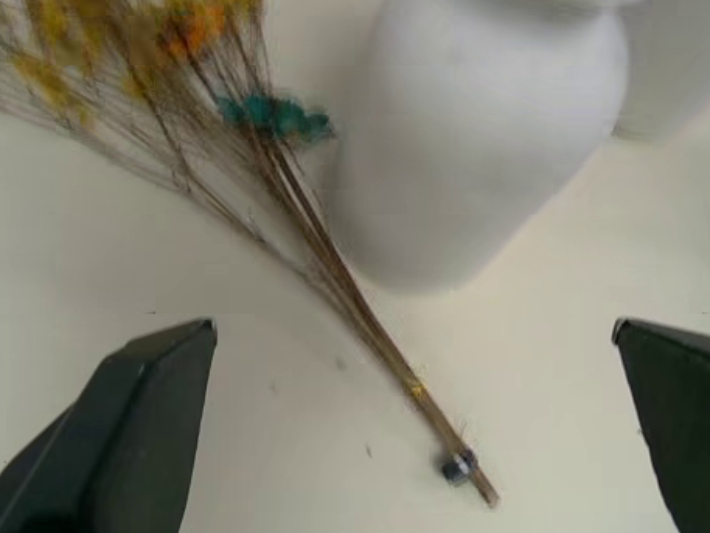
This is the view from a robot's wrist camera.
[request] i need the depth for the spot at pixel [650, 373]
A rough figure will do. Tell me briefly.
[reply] Somewhere near 9 centimetres.
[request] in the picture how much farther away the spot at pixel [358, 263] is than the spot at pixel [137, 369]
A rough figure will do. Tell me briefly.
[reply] Roughly 17 centimetres farther from the camera.
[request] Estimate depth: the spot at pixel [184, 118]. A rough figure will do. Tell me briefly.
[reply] Somewhere near 25 centimetres.
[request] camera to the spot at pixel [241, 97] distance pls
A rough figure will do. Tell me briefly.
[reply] Estimated at 26 centimetres.
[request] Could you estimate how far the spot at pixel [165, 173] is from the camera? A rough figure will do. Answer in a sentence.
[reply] It's 25 centimetres away.
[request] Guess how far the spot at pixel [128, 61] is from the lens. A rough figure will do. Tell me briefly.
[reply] Roughly 24 centimetres.
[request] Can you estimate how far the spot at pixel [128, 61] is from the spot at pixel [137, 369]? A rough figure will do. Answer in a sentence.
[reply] I get 20 centimetres.
